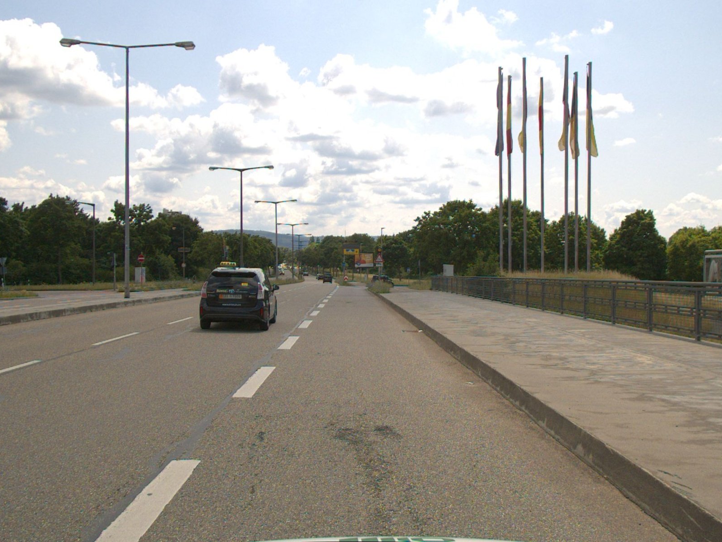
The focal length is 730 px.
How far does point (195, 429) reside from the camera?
6850mm

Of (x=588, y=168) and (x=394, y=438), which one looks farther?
(x=588, y=168)

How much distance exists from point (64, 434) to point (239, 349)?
716 cm

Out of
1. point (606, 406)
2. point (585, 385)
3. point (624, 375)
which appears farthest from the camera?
point (624, 375)

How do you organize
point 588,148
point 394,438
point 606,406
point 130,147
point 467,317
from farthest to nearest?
point 588,148 → point 130,147 → point 467,317 → point 606,406 → point 394,438

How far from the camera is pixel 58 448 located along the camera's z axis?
6059mm

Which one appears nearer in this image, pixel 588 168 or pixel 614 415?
pixel 614 415

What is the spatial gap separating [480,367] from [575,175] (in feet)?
207

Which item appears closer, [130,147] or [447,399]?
[447,399]

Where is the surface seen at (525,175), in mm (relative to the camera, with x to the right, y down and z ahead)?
(14892, -8225, 65882)

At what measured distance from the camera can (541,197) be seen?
73.0 meters

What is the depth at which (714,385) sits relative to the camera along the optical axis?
8256 millimetres

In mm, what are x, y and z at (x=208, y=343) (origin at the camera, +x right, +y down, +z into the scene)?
(-3078, 1377, 14665)

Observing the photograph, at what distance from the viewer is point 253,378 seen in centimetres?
1002

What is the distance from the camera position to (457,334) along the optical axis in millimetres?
15254

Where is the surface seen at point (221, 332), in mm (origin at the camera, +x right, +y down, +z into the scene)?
(-3265, 1381, 17094)

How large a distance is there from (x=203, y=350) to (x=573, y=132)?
64617 mm

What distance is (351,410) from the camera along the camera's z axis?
313 inches

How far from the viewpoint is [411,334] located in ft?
58.1

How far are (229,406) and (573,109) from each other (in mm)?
68903

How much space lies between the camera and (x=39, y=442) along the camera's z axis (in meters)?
6.16

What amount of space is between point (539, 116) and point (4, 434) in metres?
71.7

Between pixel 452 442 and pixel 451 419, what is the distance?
3.03ft
